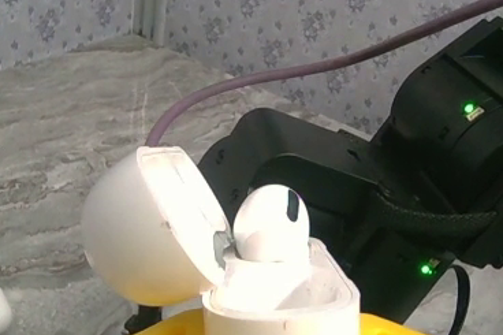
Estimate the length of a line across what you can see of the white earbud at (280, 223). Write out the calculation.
Physical size ≈ 1.1 cm
Edge pixels: (234, 223), (308, 223)
Size in the image = 308 − 234 = 74 px
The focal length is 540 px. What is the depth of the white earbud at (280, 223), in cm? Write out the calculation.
Depth = focal length × physical size ÷ size in the image = 540 × 1.1 ÷ 74 = 8.0 cm
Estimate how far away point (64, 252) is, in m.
0.46
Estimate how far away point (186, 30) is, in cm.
93.4
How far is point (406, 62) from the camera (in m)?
0.76
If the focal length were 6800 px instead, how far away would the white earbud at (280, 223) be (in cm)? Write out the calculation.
Depth = focal length × physical size ÷ size in the image = 6800 × 1.1 ÷ 74 = 101.1 cm
